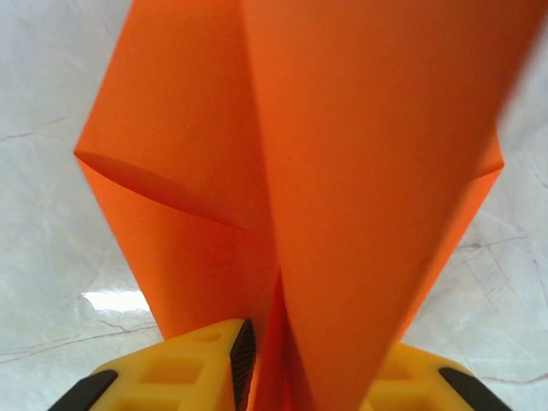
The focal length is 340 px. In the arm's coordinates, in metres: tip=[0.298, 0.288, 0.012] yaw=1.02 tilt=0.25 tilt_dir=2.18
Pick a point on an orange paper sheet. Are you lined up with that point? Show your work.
Orange paper sheet: at (253, 170)
Where the gripper would land: (275, 333)
Gap right in the image ≈ -0.004 m
Gap up in the image ≈ 0.045 m
Image right, in the arm's axes = (cos(yaw), sin(yaw)) = (cos(1.02), sin(1.02)) = (0.523, 0.852)
Image up, in the arm's axes = (-sin(yaw), cos(yaw)) = (-0.852, 0.523)
Move = gap right × image right + gap up × image up = -0.004 × (0.523, 0.852) + 0.045 × (-0.852, 0.523) = (-0.040, 0.020) m
Goal = tip + move = (0.298, 0.288) + (-0.040, 0.020) = (0.258, 0.308) m
Length of the move = √((-0.040)² + 0.020²) = 0.045 m
Lined up (within 0.02 m)? 0.045 ≥ 0.02, so no
